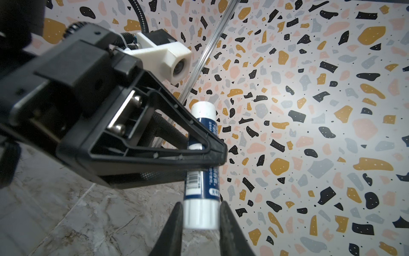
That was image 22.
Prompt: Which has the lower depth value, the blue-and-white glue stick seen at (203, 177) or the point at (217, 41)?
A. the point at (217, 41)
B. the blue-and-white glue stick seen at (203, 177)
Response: B.

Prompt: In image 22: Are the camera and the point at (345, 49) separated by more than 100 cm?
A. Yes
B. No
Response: B.

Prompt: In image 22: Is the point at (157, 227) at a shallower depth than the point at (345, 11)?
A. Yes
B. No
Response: A.

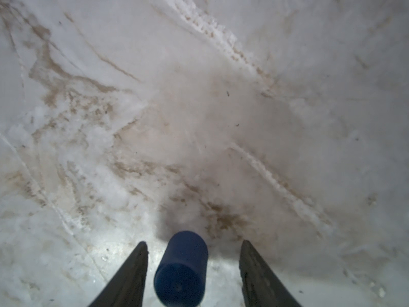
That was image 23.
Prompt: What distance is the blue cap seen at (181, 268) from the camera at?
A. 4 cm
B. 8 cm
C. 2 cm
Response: B.

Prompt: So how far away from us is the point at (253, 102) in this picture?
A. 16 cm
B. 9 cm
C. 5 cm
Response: B.

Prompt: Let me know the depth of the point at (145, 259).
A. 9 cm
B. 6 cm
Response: A.

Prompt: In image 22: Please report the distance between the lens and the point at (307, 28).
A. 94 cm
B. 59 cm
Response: B.

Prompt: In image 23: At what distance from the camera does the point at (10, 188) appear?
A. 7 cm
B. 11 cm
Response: B.

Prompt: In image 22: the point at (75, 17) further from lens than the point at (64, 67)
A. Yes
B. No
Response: A.

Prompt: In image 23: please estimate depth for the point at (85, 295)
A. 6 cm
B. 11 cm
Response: B.

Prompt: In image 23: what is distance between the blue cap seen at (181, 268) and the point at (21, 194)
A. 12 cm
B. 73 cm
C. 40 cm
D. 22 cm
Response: A.

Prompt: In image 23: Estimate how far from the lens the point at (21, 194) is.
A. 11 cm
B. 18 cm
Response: A.

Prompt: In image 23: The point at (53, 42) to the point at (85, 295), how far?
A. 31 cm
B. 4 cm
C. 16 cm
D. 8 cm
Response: C.

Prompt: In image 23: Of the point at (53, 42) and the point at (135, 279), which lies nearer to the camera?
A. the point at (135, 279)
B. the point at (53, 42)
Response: A.

